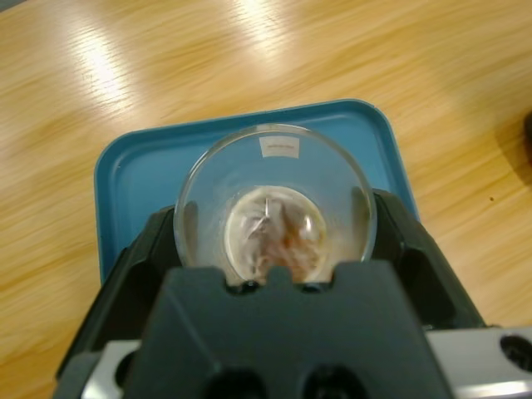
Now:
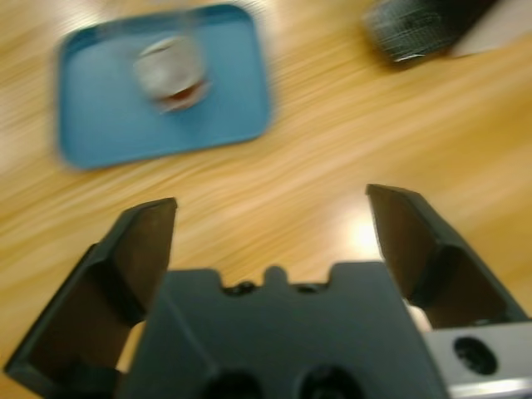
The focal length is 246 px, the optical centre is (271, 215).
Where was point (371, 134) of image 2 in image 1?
out of view
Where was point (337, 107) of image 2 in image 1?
[508, 245]
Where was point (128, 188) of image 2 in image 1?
hidden
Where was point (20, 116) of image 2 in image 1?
[52, 252]
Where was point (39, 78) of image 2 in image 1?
[80, 192]
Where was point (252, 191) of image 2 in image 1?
hidden
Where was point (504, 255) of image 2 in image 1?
out of view
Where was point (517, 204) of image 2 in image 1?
out of view
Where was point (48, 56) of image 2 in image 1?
[93, 157]
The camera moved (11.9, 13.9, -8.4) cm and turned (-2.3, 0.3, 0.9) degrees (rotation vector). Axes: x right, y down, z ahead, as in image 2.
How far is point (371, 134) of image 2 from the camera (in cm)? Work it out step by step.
Match in image 1: out of view, so can't triangulate
Depth ~ 28.3 cm
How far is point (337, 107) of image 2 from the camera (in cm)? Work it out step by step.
Match in image 1: (508, 245)
Lens distortion: small
With the camera's turn undone = (508, 245) rotated by (2.3, -0.3, -0.9) degrees = (505, 231)
Disparity in x = 505 - 337 = 168 px
Pixels from centre = 505 - 271 = 234 px
Depth = (focal length * move right - pixels from centre * move ahead) / disparity = (246 * 11.9 - 234 * (-8.4)) / 168 = (2927.4 - (-1965.6)) / 168 = 4893 / 168 = 29.1 cm
